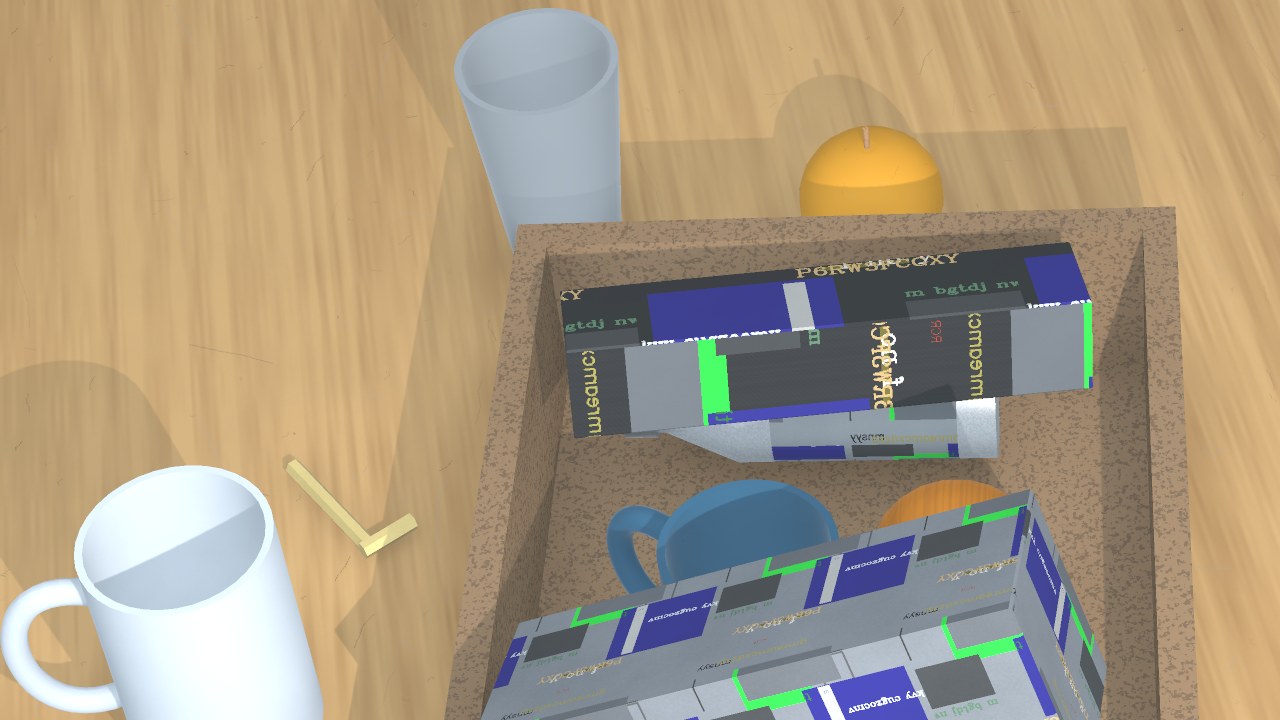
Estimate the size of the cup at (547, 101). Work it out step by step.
Real size ≈ 9.1 cm
Endpoints: (521, 11), (584, 222)
Size in the image = √((584 - 521)² + (222 - 11)²) = 220 px
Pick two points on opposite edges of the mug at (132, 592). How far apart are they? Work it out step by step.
Real size ≈ 9.7 cm
Endpoints: (23, 592), (293, 592)
Size in the image = 293 - 23 = 270 px
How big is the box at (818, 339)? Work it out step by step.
Real size ≈ 19.5 cm
Endpoints: (567, 364), (1091, 314)
Size in the image = √((1091 - 567)² + (364 - 314)²) = 526 px
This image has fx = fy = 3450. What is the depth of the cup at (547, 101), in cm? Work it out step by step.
Distance = focal length × real size / size in the image = 3450 × 9.1 / 220 = 142.7 cm
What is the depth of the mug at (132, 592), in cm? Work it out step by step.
Distance = focal length × real size / size in the image = 3450 × 9.7 / 270 = 123.9 cm
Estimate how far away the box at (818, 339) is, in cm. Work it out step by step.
Distance = focal length × real size / size in the image = 3450 × 19.5 / 526 = 127.9 cm
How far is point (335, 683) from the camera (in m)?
1.319
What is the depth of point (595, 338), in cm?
128.1
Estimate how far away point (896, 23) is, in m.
1.559
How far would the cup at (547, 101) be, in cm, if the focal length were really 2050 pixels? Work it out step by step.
Distance = focal length × real size / size in the image = 2050 × 9.1 / 220 = 84.8 cm
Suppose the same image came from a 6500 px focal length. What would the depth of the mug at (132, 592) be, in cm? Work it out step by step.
Distance = focal length × real size / size in the image = 6500 × 9.7 / 270 = 233.5 cm
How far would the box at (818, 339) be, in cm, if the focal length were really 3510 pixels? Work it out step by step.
Distance = focal length × real size / size in the image = 3510 × 19.5 / 526 = 130.1 cm
